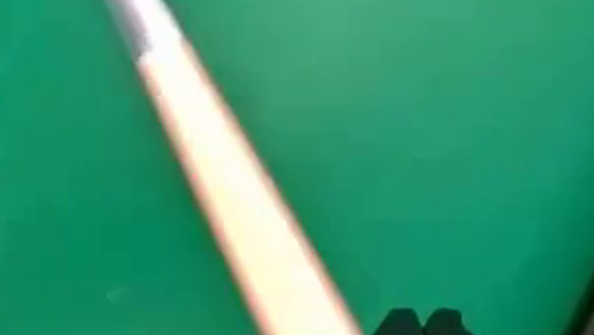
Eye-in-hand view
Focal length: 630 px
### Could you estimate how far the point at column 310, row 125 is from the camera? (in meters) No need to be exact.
about 0.17 meters

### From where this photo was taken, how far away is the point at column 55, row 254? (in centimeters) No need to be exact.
about 16 centimeters

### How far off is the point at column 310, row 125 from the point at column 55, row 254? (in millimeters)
about 70 millimeters

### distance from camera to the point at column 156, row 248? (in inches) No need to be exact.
about 6 inches

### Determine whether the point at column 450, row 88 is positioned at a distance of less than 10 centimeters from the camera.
nope

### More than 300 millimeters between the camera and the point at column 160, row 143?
nope

